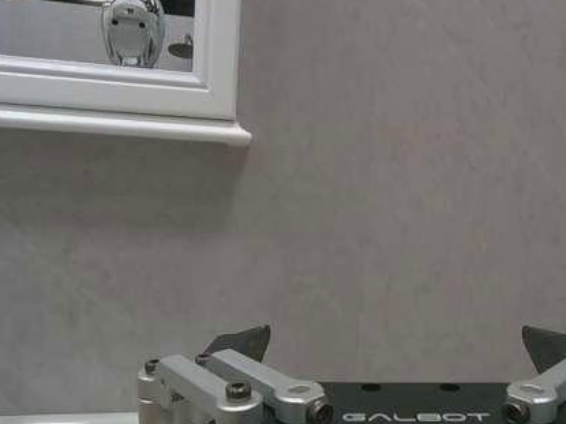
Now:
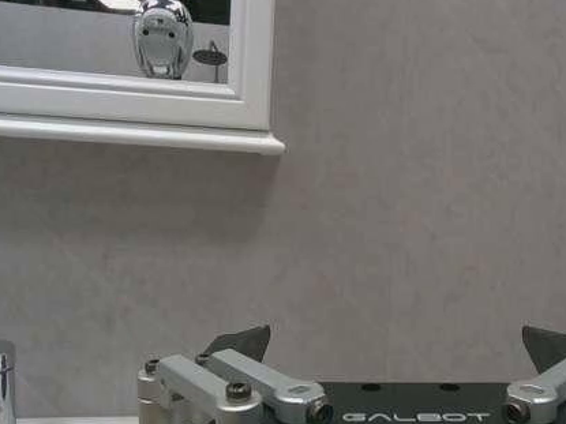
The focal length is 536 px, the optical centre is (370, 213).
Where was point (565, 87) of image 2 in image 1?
[536, 80]
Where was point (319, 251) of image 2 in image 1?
[289, 244]
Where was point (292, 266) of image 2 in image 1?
[261, 259]
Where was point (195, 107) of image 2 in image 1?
[159, 95]
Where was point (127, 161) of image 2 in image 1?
[90, 151]
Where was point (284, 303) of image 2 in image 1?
[253, 296]
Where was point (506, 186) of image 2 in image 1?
[478, 178]
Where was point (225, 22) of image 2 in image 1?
[192, 11]
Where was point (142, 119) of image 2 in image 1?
[103, 107]
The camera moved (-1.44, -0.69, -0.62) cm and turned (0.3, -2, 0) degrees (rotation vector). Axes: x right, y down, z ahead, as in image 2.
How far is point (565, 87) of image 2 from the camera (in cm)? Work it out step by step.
Same point in image 1: (536, 80)
Lens distortion: small
Without the rotation = (536, 80) rotated by (-0.3, 2, 0) degrees = (557, 81)
Disparity in x = 557 - 565 = -8 px, too small to triangulate
Depth: about 80.6 cm
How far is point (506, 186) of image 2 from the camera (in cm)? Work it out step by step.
Same point in image 1: (478, 178)
Lens distortion: small
Without the rotation = (478, 178) rotated by (-0.3, 2, 0) degrees = (498, 181)
Disparity in x = 498 - 506 = -8 px, too small to triangulate
Depth: about 80.1 cm
